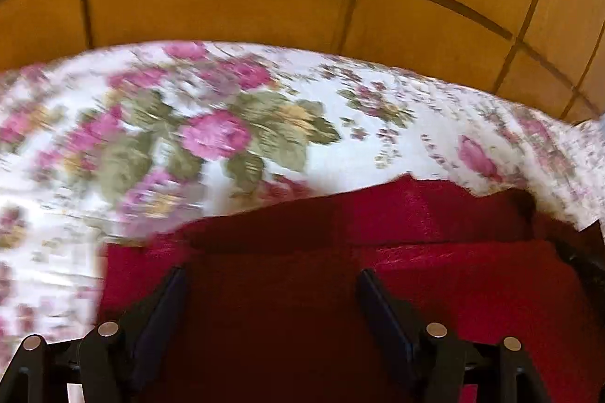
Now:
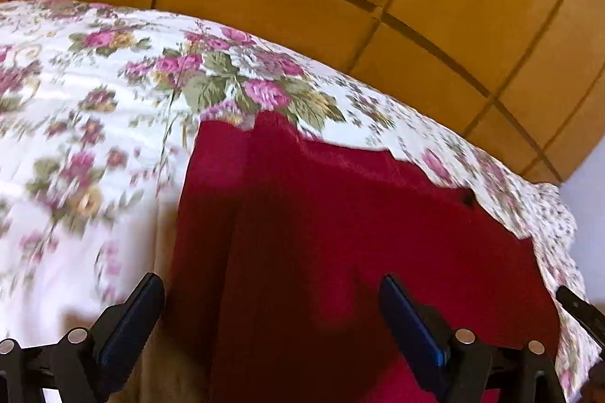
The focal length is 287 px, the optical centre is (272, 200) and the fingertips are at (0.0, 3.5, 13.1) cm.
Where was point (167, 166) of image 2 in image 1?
[77, 318]
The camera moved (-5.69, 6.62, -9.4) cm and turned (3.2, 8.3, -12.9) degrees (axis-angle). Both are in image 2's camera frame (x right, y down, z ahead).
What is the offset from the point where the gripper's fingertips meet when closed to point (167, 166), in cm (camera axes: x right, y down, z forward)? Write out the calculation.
In image 1: (77, 318)
Lens distortion: too large to triangulate
Estimated depth ≈ 18.9 cm
Right of the camera ≈ -7.3 cm
Down from the camera ≈ -2.4 cm
Offset = (right, down, depth) - fingertips = (-7.3, -2.4, 18.9) - (0.0, 3.5, 13.1) = (-7.3, -5.9, 5.8) cm
Would the fingertips close on that exact spot? no
